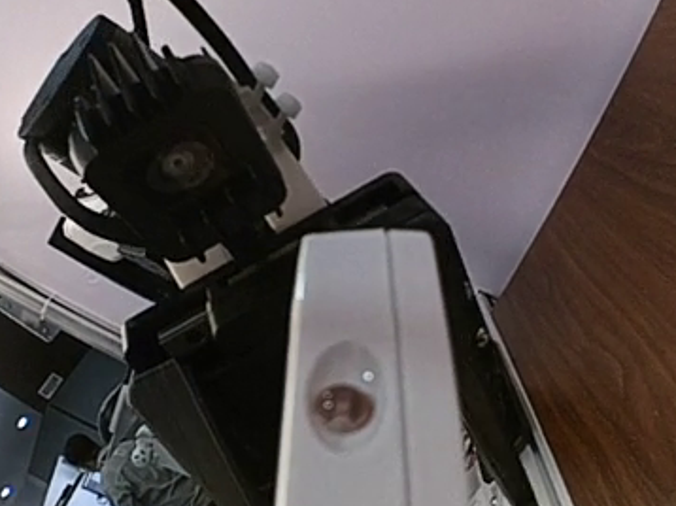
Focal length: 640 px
[INFO] lens-to-surface at (95,365) distance (centimetres): 98.0
[INFO] farther from camera (the surface at (595,53) vs the surface at (227,476)): surface at (595,53)
[INFO] nearer to lens (the surface at (199,133) / the surface at (197,442)): surface at (199,133)
[INFO] closest to lens, the surface at (663,121) or the surface at (170,306): surface at (170,306)
